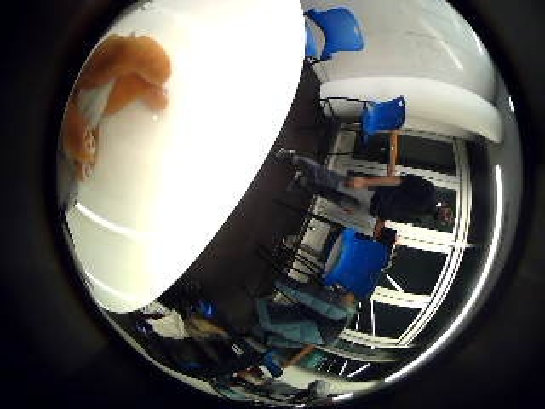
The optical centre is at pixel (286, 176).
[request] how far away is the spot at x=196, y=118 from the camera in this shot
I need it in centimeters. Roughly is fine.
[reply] It's about 12 centimeters away.
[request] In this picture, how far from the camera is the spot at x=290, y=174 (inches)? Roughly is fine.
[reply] I'd estimate 59 inches.
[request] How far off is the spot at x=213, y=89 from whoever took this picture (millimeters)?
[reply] The depth is 125 millimeters.
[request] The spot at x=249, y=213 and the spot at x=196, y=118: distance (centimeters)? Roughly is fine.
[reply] Estimated: 108 centimeters.
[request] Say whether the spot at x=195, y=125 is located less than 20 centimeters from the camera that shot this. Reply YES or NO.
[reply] YES
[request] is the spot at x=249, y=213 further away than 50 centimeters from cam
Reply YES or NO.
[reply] YES
